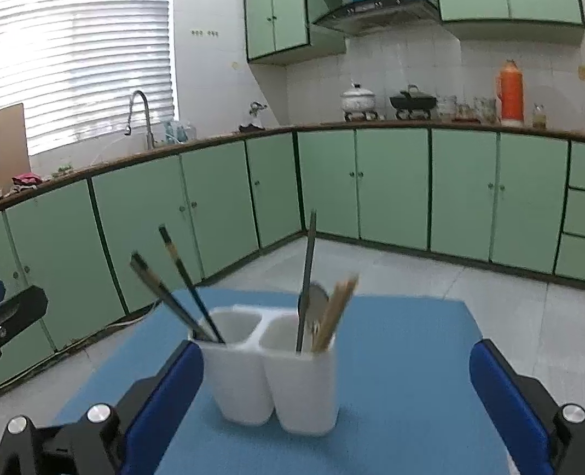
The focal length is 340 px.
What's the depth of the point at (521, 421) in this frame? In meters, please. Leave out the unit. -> 0.06
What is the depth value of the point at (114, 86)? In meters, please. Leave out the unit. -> 1.72
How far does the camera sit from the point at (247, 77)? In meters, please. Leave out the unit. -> 2.44
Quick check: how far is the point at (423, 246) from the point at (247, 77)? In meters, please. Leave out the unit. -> 1.84
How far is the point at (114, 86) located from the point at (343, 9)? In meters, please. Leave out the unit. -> 1.47
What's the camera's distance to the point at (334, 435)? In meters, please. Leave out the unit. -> 0.32
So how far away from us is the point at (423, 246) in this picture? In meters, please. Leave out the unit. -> 1.83
